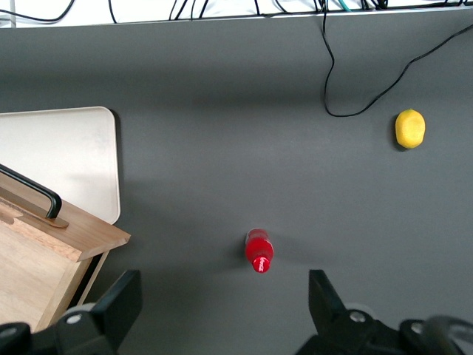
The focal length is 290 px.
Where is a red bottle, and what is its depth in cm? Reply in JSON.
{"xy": [259, 251], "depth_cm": 47.3}
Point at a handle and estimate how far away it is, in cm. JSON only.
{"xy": [56, 203], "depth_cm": 37.5}
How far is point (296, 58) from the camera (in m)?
0.63
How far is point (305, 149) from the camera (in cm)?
63.0
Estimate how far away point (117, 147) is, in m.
0.64
